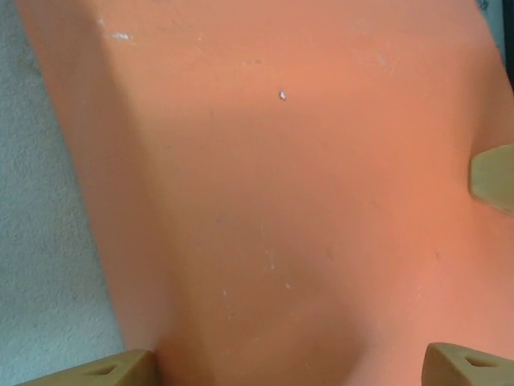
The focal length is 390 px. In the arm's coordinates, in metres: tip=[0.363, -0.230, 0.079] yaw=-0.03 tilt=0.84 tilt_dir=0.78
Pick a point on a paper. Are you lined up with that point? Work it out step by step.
Paper: pixel (298, 235)
Going straight down, the gripper lands at: (286, 362)
Gap right in the picture ≈ -0.004 m
Gap up in the picture ≈ 0.031 m
Picture right, in the arm's axes = (cos(yaw), sin(yaw)) = (cos(-0.03), sin(-0.03)) = (1.000, -0.030)
Picture up, in the arm's axes = (-sin(yaw), cos(yaw)) = (0.030, 1.000)
Move = gap right × picture right + gap up × picture up = -0.004 × (1.000, -0.030) + 0.031 × (0.030, 1.000) = (-0.003, 0.031) m
Goal = tip + move = (0.363, -0.230) + (-0.003, 0.031) = (0.360, -0.199) m
Distance to move = √((-0.003)² + 0.031²) = 0.031 m
Lined up (within 0.02 m)? 0.031 ≥ 0.02, so no
